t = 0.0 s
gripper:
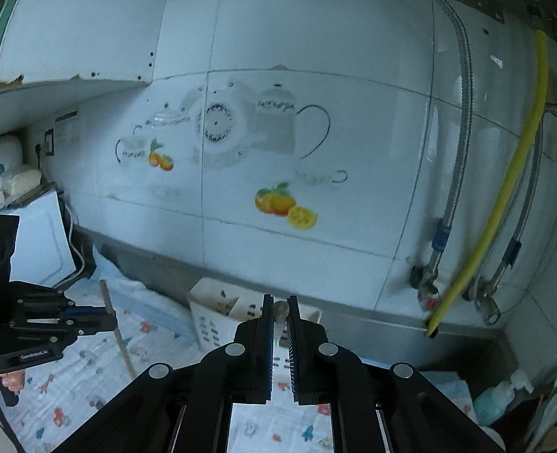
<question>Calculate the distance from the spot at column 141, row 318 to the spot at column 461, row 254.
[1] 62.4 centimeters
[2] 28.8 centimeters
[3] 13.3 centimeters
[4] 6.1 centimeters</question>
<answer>1</answer>
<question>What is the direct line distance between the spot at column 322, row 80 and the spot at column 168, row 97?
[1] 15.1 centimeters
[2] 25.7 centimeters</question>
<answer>2</answer>
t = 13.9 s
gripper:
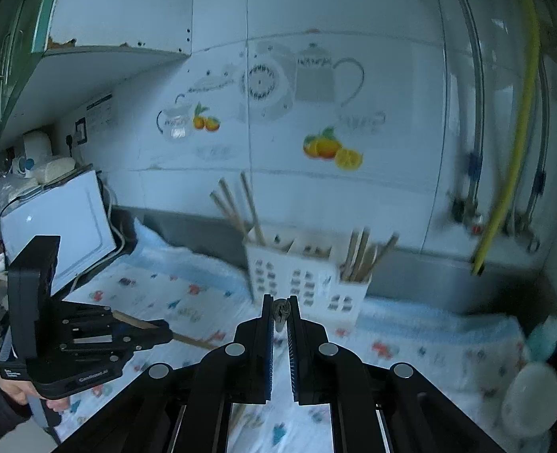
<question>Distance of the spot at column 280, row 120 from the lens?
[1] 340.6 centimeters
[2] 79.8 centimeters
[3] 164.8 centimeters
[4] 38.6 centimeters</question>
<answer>4</answer>
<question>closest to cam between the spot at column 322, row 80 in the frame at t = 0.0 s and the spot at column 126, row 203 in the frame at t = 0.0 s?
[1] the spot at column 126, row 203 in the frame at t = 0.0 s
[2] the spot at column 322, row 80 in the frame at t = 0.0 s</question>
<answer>2</answer>
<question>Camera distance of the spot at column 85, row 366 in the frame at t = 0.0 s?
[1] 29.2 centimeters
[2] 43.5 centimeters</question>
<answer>1</answer>
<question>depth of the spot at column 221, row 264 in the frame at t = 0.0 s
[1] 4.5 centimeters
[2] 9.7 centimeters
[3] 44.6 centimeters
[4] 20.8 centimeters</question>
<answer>3</answer>
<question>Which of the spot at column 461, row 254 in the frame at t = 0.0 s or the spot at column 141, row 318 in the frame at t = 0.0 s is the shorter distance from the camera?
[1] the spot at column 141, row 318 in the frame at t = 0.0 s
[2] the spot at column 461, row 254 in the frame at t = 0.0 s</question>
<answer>2</answer>
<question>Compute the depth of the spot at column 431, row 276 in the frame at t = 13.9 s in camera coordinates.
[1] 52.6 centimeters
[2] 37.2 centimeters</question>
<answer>2</answer>
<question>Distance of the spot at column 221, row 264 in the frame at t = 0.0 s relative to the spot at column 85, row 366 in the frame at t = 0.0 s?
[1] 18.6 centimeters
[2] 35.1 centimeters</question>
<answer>2</answer>
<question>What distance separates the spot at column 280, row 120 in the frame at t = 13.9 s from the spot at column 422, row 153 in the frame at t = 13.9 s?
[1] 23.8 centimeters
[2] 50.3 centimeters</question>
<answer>1</answer>
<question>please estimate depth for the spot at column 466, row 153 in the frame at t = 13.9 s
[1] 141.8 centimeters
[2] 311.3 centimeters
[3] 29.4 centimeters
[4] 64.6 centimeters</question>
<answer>3</answer>
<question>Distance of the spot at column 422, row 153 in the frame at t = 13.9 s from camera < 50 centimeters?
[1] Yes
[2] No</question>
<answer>1</answer>
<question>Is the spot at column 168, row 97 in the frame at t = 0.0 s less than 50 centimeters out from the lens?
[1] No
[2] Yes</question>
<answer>2</answer>
